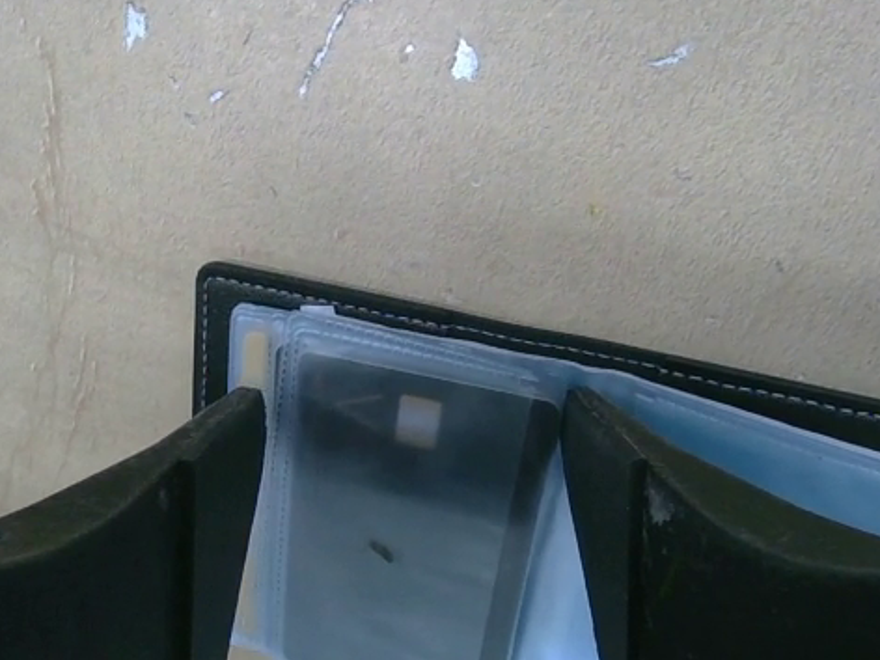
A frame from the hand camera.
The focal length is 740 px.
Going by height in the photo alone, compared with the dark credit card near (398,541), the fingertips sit higher.
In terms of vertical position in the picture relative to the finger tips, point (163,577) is further down.
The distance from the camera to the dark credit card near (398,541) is 6.3 inches.
